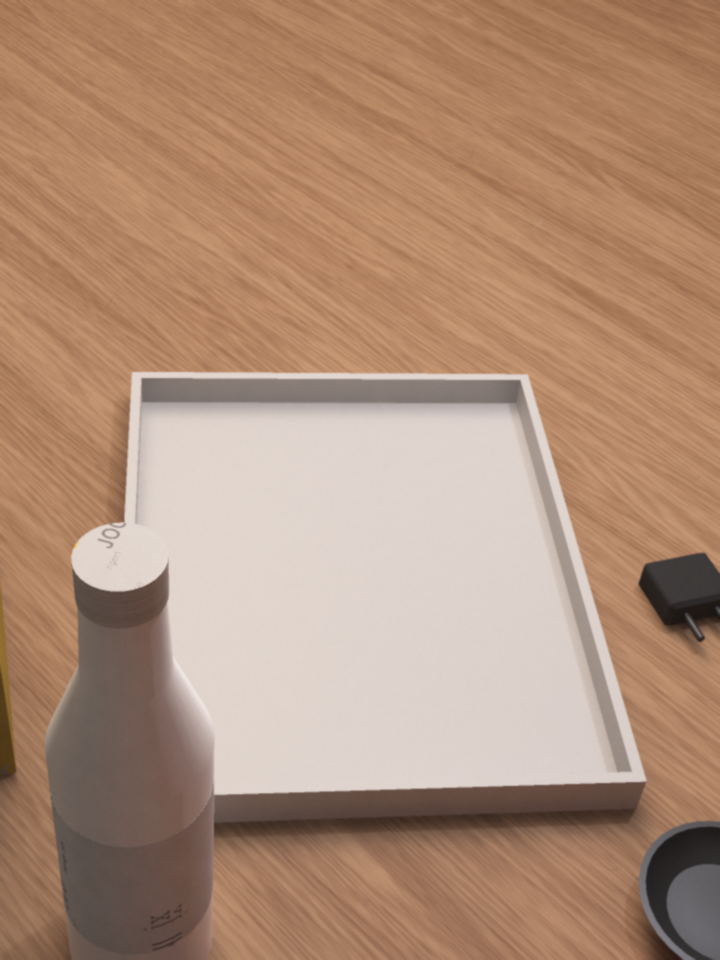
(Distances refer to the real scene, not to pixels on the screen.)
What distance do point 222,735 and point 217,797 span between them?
5.0 cm

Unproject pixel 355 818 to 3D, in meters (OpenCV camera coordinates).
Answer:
(-0.002, 0.157, 0.635)

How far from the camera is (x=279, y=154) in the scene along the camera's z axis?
108.6 centimetres

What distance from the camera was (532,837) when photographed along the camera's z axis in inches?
24.98

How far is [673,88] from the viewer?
1.229m

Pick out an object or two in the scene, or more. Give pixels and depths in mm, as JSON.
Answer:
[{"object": "bottle", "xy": [131, 765], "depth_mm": 462}, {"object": "tray", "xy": [378, 595], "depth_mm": 736}]

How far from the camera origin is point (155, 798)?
0.470m

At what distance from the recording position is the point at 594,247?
1020 millimetres

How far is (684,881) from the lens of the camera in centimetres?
61.9

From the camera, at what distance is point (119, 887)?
1.644 feet

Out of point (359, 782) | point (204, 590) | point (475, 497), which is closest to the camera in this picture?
point (359, 782)

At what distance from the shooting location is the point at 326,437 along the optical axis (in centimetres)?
83.0

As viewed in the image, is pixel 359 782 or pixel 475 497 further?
pixel 475 497

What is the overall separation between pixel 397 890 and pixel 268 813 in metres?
0.068

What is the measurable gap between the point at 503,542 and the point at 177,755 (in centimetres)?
34.2

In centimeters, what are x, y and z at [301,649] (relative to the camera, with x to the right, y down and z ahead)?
(-3.0, 8.7, 70.4)

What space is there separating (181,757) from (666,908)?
0.845ft

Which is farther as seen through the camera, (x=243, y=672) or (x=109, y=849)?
(x=243, y=672)
